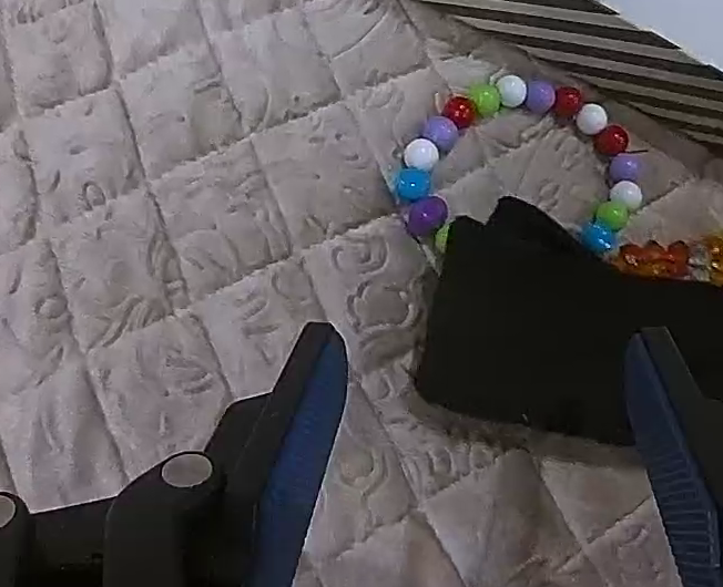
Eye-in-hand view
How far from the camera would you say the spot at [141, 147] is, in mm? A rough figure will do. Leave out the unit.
179
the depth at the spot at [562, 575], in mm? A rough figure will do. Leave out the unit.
165
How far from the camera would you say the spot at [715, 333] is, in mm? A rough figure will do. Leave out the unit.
157
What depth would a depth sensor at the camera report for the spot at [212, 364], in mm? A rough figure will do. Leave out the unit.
167
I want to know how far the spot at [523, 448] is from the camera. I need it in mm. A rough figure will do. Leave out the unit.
172
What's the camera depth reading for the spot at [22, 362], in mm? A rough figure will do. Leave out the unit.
161
